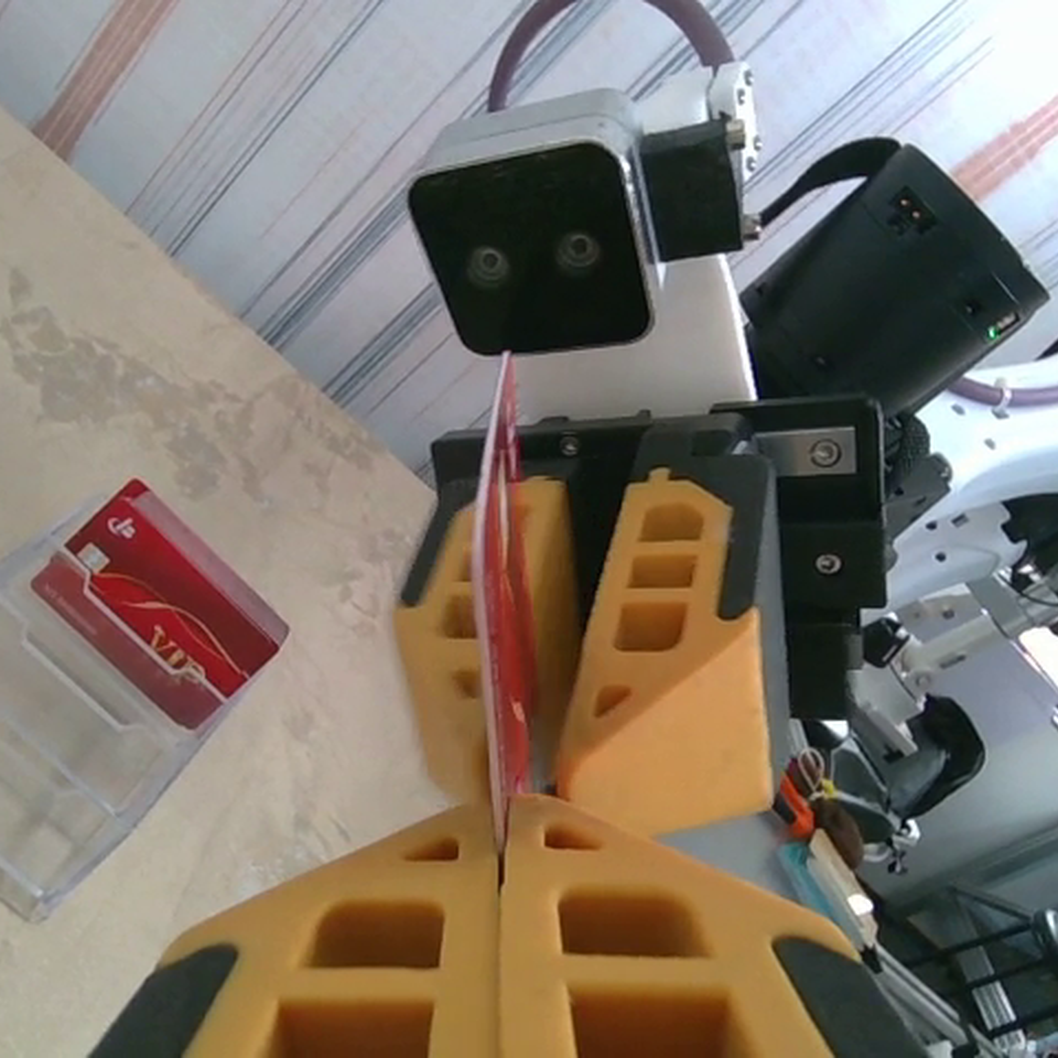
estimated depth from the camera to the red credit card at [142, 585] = 35.4 cm
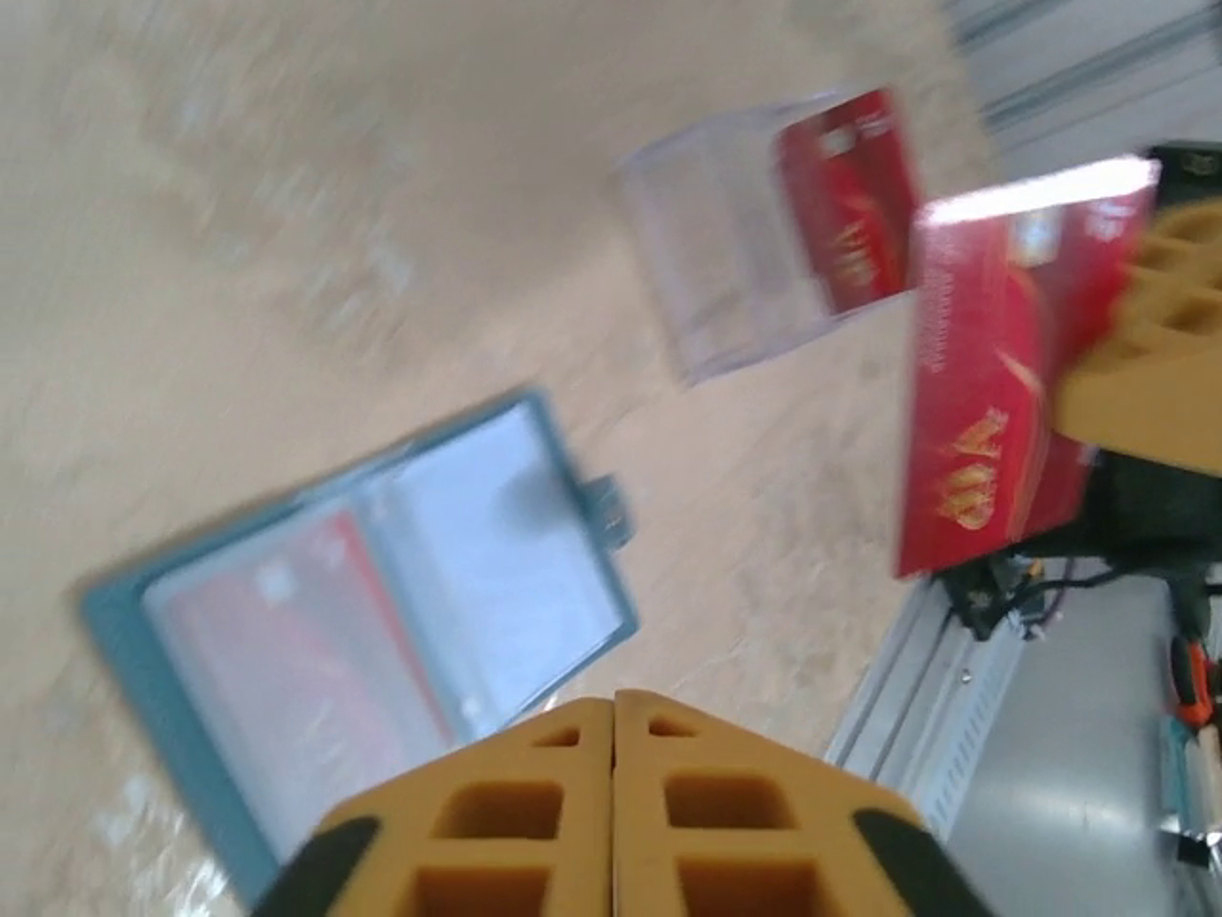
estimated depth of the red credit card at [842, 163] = 34.4 cm
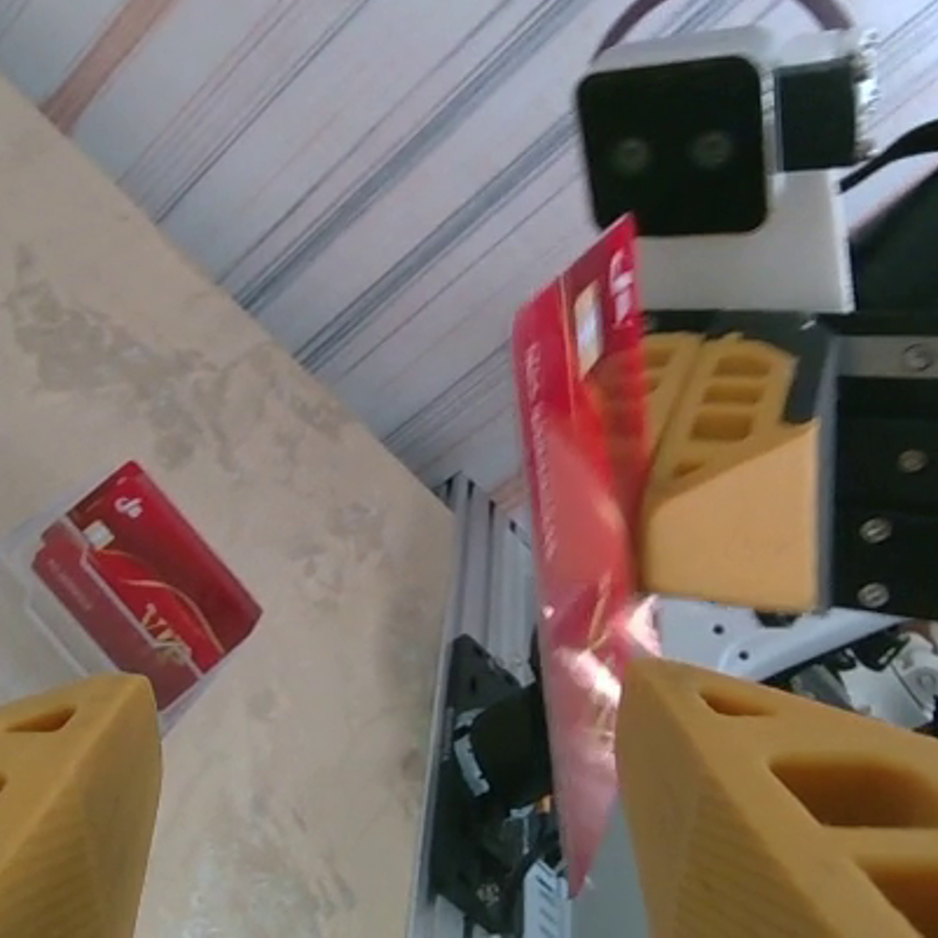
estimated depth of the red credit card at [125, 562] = 39.3 cm
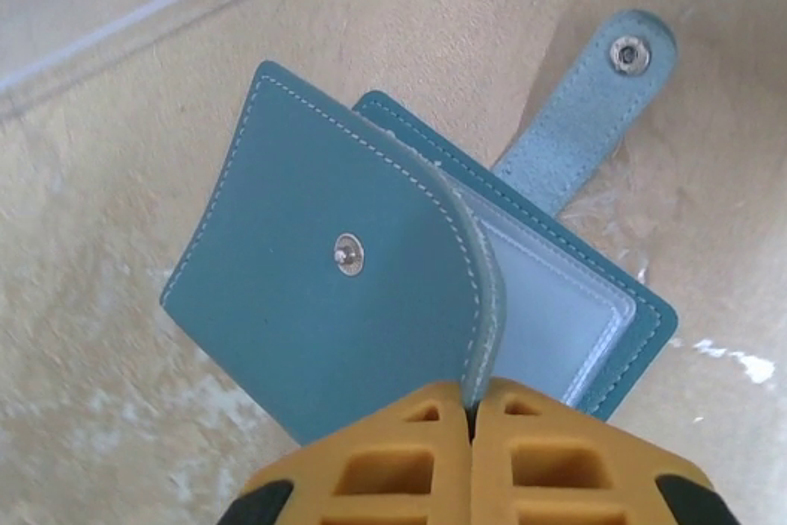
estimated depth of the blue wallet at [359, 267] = 10.7 cm
